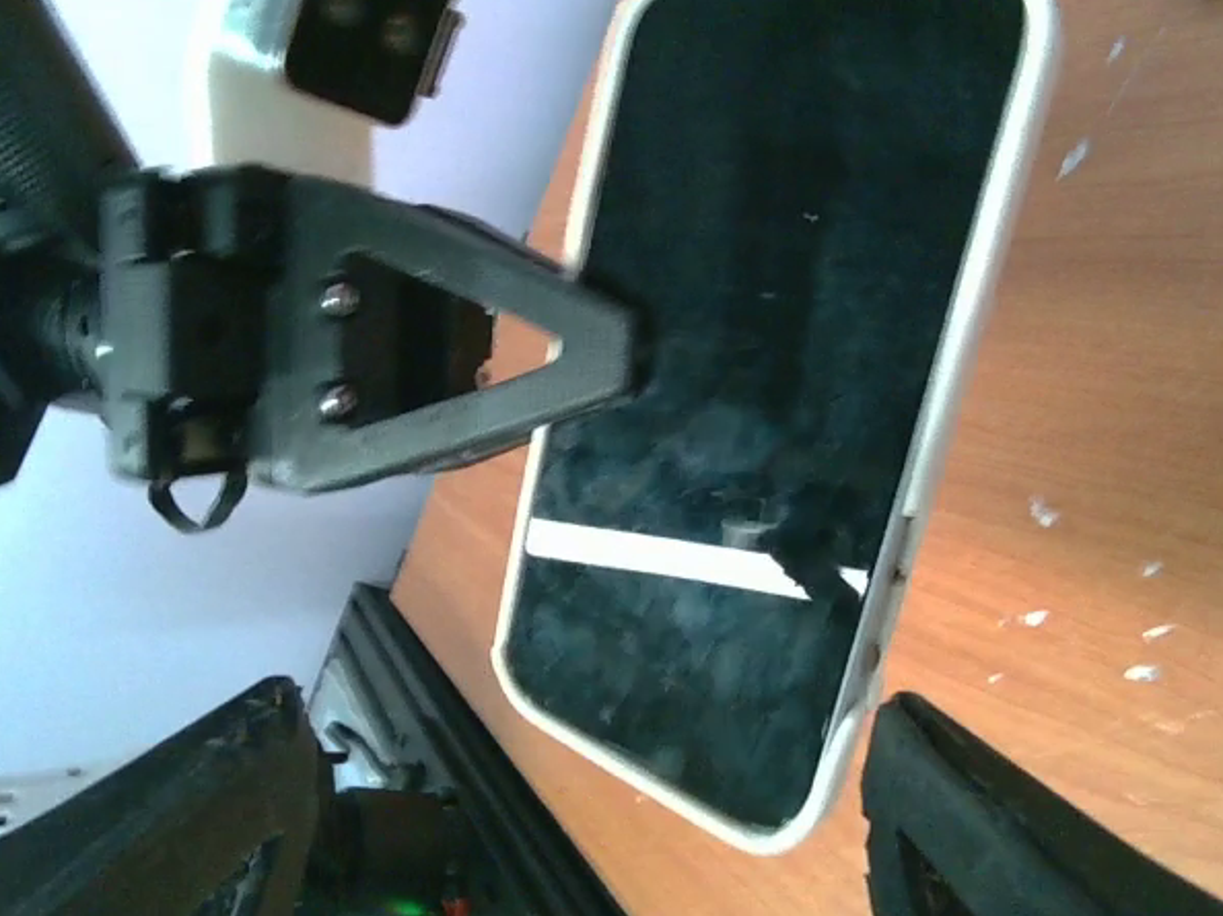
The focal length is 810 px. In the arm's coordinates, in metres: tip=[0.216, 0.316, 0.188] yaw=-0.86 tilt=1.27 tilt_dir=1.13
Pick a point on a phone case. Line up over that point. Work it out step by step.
Phone case: pixel (721, 805)
Where the gripper would land: (1221, 837)
Gap right in the picture ≈ -0.034 m
Gap up in the picture ≈ -0.001 m
Picture right, in the arm's axes = (cos(yaw), sin(yaw)) = (cos(-0.86), sin(-0.86)) = (0.652, -0.758)
Picture up, in the arm's axes = (-sin(yaw), cos(yaw)) = (0.758, 0.652)
Move = gap right × picture right + gap up × picture up = -0.034 × (0.652, -0.758) + (-0.001) × (0.758, 0.652) = (-0.023, 0.025) m
New position = tip + move = (0.216, 0.316) + (-0.023, 0.025) = (0.193, 0.341) m
Distance to move = √((-0.023)² + 0.025²) = 0.034 m
Lined up before the move (within 0.02 m)? 0.034 ≥ 0.02, so no
